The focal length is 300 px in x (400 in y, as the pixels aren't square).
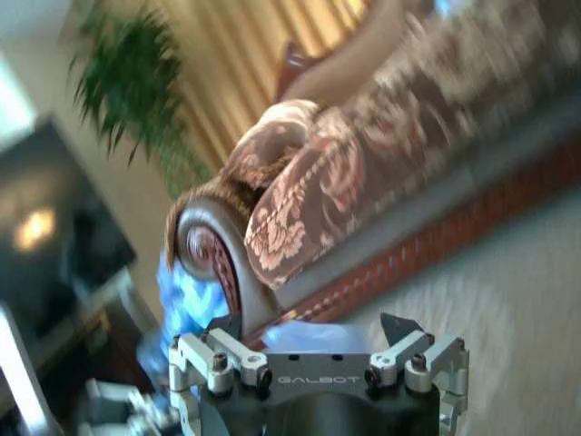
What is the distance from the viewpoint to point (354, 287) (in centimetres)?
91.2

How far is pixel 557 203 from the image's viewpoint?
2.468ft

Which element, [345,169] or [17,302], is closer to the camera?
[345,169]

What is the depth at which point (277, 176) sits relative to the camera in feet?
3.243

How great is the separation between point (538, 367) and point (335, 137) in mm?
549

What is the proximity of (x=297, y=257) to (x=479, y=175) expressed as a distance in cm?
49.9

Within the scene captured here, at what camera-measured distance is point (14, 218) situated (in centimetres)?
187.0

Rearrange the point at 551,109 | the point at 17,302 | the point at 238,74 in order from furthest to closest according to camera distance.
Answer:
1. the point at 238,74
2. the point at 17,302
3. the point at 551,109

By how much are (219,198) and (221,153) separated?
176.6cm

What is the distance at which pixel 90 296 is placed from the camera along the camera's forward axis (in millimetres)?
2025

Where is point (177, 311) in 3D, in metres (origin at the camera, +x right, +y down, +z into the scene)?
(-0.594, 0.334, 1.499)

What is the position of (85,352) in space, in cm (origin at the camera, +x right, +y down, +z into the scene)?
(-141.3, 65.8, 198.3)

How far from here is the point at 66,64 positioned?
2460 mm

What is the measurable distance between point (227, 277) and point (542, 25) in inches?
38.35

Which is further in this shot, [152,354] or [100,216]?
[100,216]

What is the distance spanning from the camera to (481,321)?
2.194 feet

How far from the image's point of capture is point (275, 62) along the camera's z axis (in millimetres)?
2371

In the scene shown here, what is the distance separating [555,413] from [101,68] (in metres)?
2.270

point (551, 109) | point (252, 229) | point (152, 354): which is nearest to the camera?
point (551, 109)

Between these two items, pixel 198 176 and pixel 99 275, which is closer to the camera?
pixel 99 275

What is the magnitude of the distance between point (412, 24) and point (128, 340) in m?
2.329

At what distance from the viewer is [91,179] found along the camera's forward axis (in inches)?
81.91

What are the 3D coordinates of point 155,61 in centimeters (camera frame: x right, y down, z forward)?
(-94.4, -83.1, 200.1)
